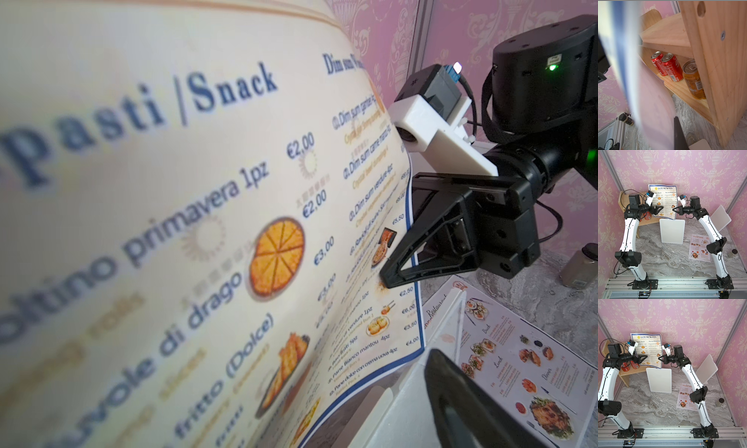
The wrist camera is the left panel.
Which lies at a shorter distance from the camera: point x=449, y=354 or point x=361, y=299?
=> Point x=361, y=299.
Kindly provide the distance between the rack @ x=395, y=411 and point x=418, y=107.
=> About 22.3 cm.
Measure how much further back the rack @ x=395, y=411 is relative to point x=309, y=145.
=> About 12.4 cm.
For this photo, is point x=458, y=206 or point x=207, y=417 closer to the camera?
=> Point x=207, y=417.
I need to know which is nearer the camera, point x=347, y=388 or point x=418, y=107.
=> Point x=418, y=107.
